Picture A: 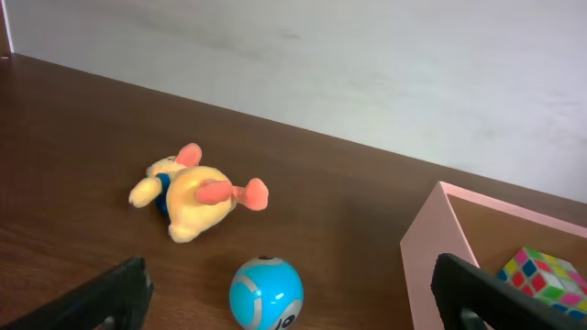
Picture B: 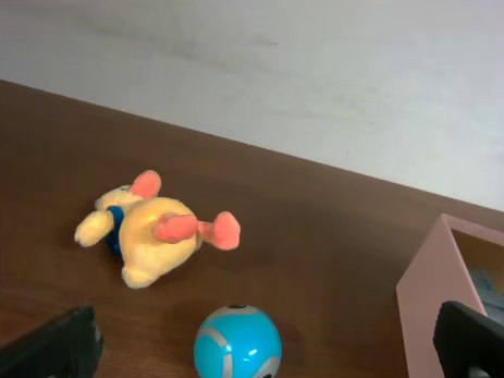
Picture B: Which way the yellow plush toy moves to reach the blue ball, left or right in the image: right.
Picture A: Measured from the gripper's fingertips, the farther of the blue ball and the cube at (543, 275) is the cube.
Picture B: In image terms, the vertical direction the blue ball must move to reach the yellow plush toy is up.
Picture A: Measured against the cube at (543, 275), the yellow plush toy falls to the left in the image.
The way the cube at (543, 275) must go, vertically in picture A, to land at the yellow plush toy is up.
